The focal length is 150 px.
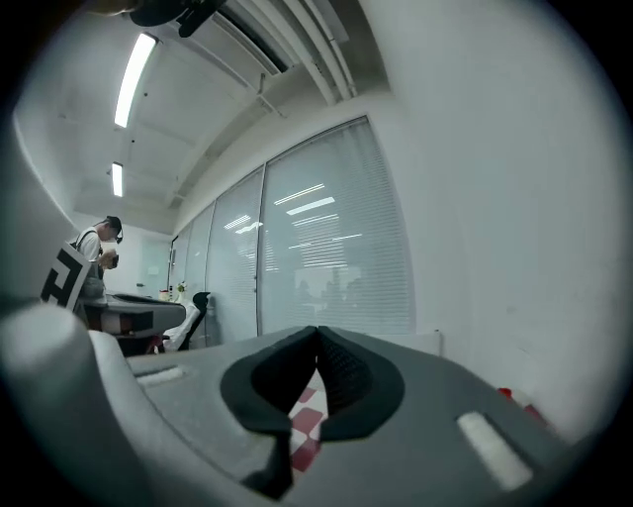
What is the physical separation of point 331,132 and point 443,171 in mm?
937

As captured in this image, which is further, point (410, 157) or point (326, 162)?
point (326, 162)

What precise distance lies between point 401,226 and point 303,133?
1259 mm

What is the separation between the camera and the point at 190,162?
2067 mm

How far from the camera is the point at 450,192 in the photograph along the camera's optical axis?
1.907ft

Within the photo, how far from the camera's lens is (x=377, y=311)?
2.332 feet

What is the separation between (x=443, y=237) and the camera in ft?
1.944

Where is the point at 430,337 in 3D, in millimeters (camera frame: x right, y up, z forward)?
(503, -367, 527)

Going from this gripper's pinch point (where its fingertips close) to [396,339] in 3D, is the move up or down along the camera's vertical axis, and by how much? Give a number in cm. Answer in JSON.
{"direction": "down", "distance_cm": 33.6}

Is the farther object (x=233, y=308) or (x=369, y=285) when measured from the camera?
(x=233, y=308)

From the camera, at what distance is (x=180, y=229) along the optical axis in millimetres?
2786

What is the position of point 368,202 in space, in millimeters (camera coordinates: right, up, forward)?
(294, 309, 828)

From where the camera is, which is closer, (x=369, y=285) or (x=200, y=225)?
(x=369, y=285)

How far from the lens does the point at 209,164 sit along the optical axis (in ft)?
7.925

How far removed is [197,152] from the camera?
1897 mm

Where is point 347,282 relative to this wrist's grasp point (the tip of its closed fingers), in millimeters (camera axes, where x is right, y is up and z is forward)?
(170, -100, 707)

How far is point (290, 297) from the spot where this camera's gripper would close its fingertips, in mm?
928

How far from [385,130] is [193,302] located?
8.159 feet

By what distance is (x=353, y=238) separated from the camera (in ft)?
2.755

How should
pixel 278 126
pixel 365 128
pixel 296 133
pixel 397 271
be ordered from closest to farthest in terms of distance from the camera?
pixel 397 271, pixel 365 128, pixel 296 133, pixel 278 126

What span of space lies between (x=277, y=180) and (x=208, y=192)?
5.870 feet

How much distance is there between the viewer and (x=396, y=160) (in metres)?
0.753

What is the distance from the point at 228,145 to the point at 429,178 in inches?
121.65

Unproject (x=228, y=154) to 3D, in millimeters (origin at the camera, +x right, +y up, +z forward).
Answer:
(-1495, 1679, 2015)

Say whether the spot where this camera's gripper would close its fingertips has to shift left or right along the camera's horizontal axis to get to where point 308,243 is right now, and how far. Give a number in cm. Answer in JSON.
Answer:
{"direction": "left", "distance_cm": 6.1}

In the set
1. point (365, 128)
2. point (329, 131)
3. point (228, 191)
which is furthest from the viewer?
point (228, 191)

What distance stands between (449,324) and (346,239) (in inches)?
27.04
